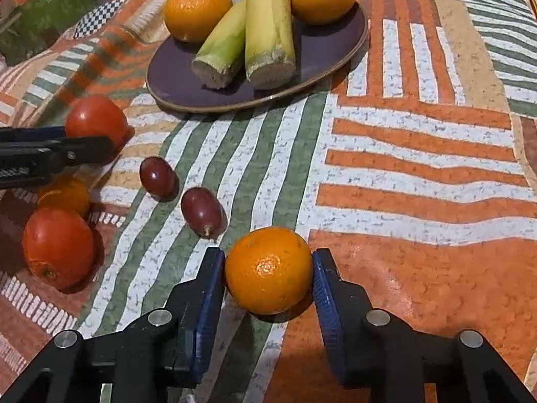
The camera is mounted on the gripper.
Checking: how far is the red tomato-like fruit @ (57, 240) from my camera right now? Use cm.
About 13.7 centimeters.
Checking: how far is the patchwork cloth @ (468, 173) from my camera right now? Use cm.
About 14.1 centimeters.
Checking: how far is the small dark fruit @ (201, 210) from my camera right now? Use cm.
About 15.1 centimeters.
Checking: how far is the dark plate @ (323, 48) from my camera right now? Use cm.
About 22.7 centimeters.
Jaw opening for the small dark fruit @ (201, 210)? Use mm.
Just about 19 millimeters.
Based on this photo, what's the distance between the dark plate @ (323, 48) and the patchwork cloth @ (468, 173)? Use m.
Estimated: 0.144 meters.
